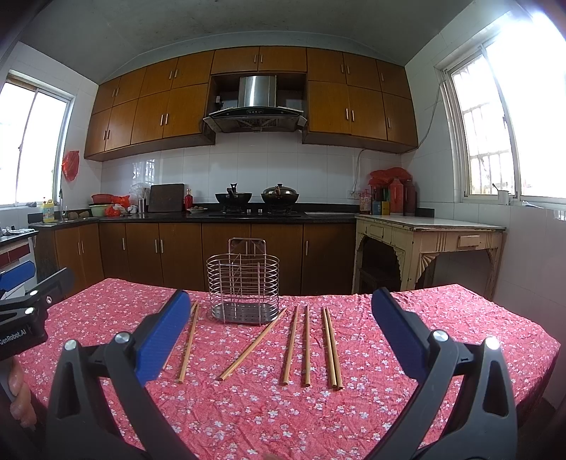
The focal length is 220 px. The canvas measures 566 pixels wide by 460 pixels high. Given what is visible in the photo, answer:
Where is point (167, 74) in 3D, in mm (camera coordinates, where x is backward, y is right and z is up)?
(-1481, -1116, 1513)

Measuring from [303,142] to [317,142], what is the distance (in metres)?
0.14

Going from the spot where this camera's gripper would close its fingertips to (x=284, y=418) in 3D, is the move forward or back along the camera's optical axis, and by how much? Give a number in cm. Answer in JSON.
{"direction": "forward", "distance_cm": 5.1}

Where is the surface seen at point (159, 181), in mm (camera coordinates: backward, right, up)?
(-1960, -1278, 510)

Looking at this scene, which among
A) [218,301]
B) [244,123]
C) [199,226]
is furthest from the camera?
[244,123]

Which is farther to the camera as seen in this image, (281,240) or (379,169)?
(379,169)

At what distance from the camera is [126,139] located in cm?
155.4

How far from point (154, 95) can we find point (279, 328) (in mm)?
2210

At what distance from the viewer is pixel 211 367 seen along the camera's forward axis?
0.26 meters

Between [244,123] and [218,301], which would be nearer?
[218,301]

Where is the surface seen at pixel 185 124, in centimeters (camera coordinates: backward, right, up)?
(-156.2, -82.7, 91.0)

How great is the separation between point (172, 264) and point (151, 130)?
3.974 feet

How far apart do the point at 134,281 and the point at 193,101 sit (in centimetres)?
164.1

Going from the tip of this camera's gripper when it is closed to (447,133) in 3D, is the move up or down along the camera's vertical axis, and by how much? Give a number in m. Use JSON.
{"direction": "up", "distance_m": 0.796}

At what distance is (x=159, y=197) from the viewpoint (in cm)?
190.6

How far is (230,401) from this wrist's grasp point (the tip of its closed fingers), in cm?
20.0

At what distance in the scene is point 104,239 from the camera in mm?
1468

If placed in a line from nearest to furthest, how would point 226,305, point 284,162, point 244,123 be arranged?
1. point 226,305
2. point 244,123
3. point 284,162

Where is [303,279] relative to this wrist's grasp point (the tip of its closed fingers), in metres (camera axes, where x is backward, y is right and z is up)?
(-1.427, 0.152, -0.313)

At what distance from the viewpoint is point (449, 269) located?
128.7 cm

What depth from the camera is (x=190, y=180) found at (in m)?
1.97

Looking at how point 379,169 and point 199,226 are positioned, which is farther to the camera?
point 379,169

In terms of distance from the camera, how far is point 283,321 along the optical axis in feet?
1.38

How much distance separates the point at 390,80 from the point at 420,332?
2.34 m

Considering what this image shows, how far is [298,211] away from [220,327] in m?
1.70

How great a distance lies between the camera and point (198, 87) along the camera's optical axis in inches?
59.82

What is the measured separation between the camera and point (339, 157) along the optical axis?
78.15 inches
